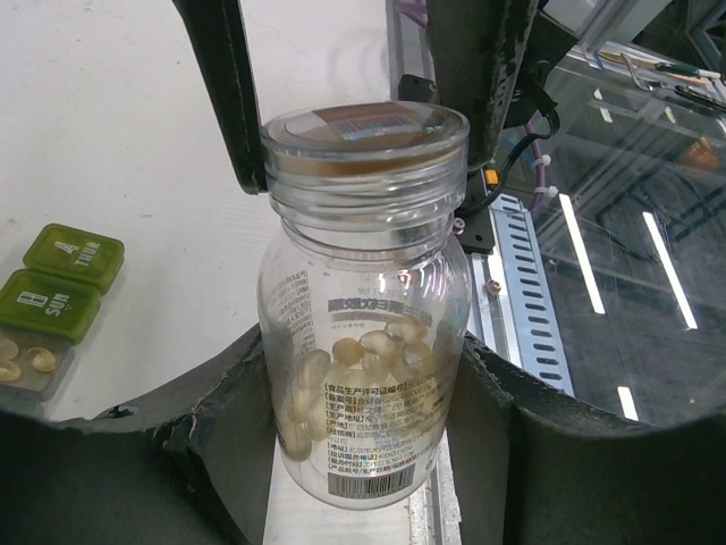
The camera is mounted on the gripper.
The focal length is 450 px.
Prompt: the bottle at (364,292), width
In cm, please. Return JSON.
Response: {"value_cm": 4.8}

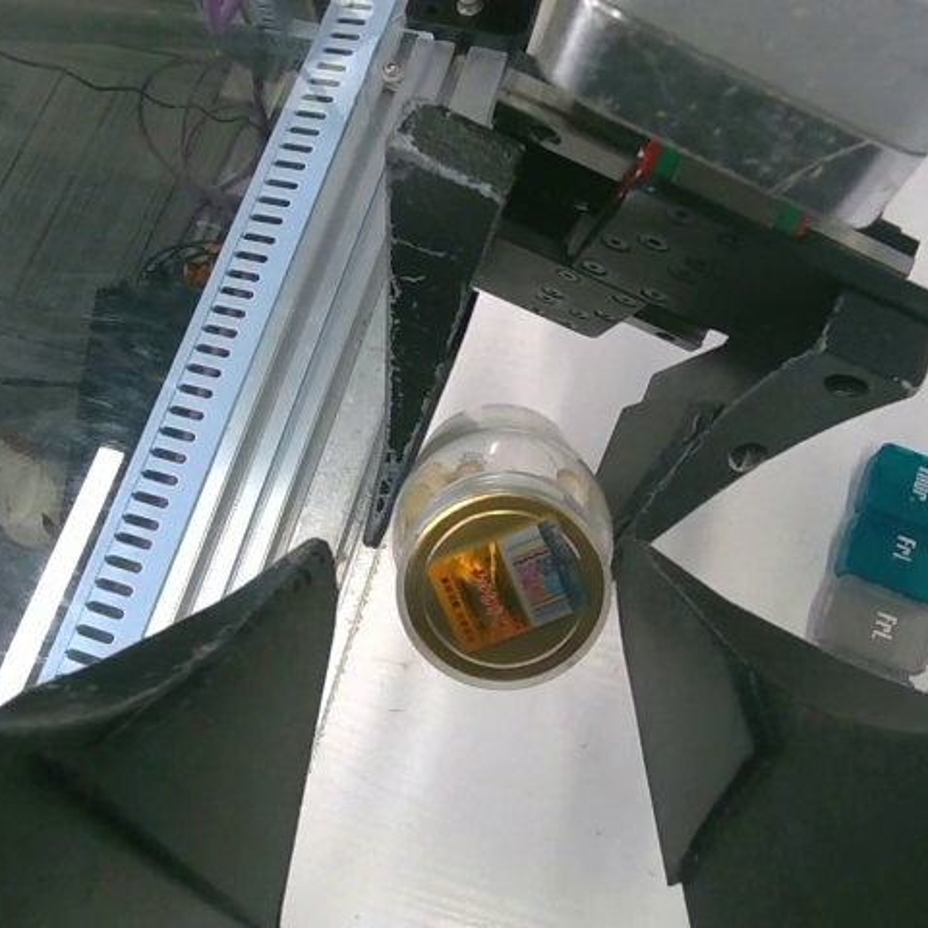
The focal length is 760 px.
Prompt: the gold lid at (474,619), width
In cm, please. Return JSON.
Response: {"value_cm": 3.7}

